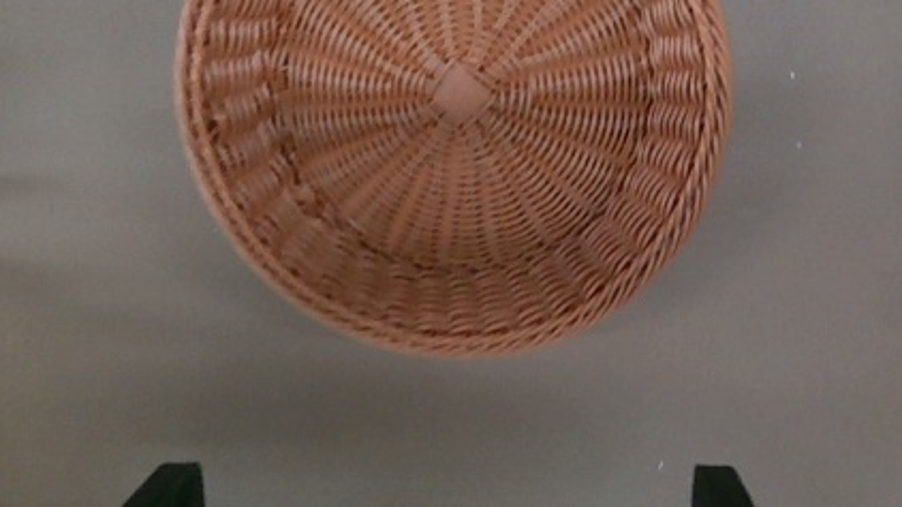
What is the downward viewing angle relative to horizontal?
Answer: 69 degrees
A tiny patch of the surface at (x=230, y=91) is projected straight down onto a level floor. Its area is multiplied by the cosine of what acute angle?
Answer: 58 degrees
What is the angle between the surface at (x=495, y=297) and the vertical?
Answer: 30 degrees
